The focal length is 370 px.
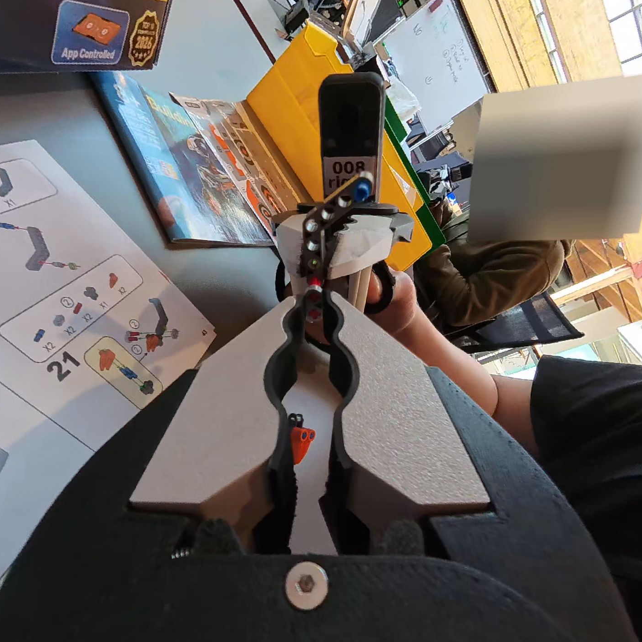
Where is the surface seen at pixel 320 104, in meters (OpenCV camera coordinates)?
(-0.001, -0.148, 0.256)

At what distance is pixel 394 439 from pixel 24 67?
0.694 ft

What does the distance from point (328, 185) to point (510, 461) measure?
0.26 metres

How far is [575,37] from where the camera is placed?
193.72 inches

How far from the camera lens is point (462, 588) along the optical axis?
0.161 ft

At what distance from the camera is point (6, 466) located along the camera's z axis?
0.11 meters

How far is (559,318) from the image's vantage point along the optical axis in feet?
4.02

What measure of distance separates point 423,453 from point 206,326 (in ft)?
0.56

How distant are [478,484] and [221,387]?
59 mm

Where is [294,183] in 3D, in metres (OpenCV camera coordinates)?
(-0.033, -0.167, 0.452)

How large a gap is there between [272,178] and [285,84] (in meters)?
0.11

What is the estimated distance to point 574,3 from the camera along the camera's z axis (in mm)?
4787

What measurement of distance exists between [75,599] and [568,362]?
1.636 feet

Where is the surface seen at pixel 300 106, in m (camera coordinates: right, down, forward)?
(-0.024, -0.246, 0.428)

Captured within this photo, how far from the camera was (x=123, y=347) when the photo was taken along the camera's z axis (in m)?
0.17

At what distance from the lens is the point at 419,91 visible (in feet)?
10.97

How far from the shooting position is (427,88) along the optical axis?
10.884 feet

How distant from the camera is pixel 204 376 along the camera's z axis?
9.2 centimetres
